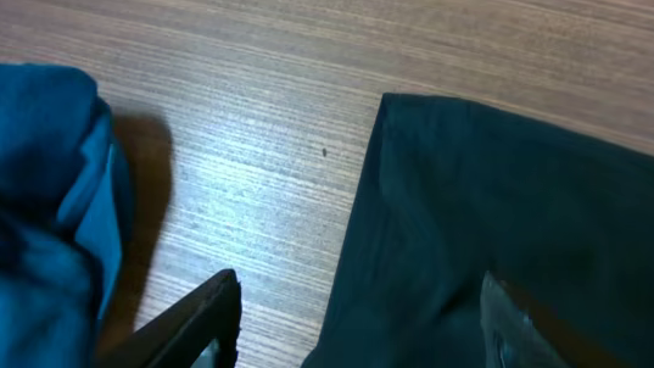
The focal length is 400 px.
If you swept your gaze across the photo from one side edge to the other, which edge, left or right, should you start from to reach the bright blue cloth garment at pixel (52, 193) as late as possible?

right

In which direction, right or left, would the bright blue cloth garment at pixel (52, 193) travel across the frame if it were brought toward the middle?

right

